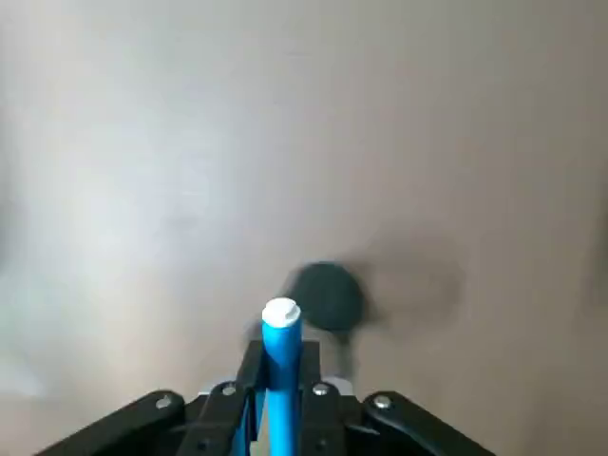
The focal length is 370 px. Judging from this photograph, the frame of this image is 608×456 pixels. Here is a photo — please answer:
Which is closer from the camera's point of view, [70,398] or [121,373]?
[121,373]

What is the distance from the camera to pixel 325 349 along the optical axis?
1.251 ft

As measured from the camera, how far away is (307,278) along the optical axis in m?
0.381

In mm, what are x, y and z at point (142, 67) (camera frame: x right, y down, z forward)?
(-169, -168, 379)

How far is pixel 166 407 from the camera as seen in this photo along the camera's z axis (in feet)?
0.330

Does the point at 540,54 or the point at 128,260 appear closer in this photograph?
the point at 540,54

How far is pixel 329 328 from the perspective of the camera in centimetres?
34.7

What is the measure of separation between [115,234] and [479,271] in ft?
1.405

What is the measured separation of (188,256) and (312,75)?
0.253 m

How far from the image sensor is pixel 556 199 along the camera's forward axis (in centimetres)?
28.8

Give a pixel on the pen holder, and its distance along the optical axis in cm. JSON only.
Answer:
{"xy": [325, 297], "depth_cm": 34.7}

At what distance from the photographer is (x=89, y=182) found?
0.460 m

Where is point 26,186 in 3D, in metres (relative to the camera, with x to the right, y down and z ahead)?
(-0.387, -0.060, 0.505)

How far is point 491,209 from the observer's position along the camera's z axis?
0.307 metres

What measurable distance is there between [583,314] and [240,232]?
328 mm

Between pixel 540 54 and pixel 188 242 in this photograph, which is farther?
pixel 188 242

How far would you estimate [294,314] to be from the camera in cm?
13.5

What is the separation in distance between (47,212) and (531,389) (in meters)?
0.623

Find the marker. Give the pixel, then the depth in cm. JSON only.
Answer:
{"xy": [282, 365], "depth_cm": 13.4}
